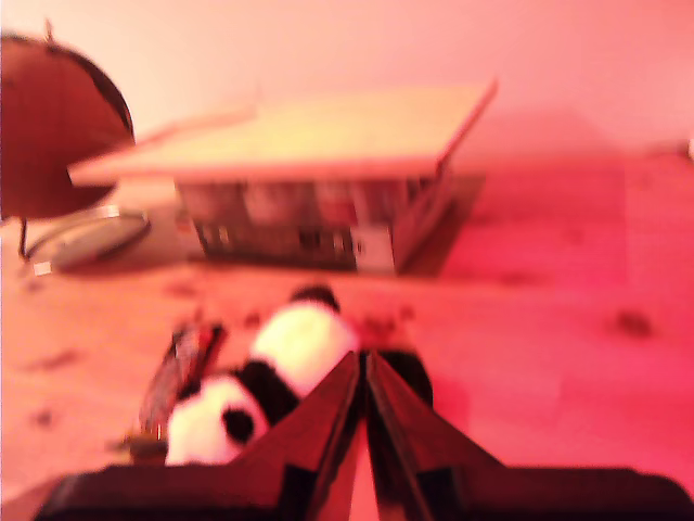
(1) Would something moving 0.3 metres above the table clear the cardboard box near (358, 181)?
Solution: Yes.
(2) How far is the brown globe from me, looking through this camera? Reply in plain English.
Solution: The distance from the camera to the brown globe comes out to 0.622 metres.
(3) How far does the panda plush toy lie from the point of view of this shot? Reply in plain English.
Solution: The depth of the panda plush toy is 0.307 metres.
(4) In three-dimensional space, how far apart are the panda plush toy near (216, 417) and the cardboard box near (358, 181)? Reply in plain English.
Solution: The panda plush toy near (216, 417) and the cardboard box near (358, 181) sit about 0.272 metres from each other.
